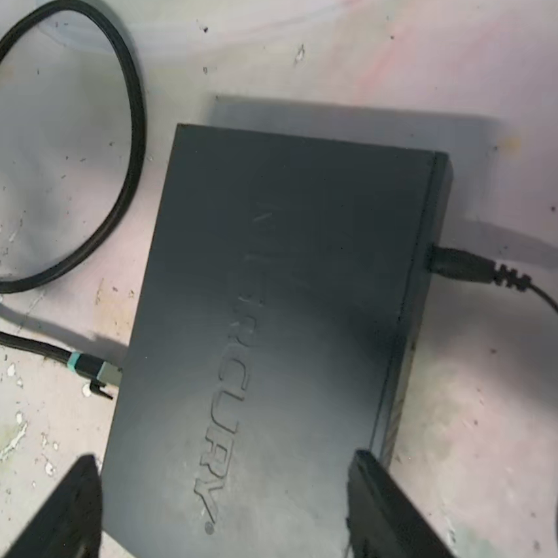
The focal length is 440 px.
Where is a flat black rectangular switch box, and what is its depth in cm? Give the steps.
Pixel: (273, 301)
Opposite edges: (131, 335), (398, 394)
Size in pixels = √((398 − 131)² + (394 − 335)²) = 273 px
True size ≈ 10.2 cm
Depth = focal length × true size / size in pixels = 440 × 10.2 / 273 = 16.4 cm
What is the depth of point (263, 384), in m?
0.15
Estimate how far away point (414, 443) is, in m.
0.15
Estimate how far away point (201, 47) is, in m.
0.21
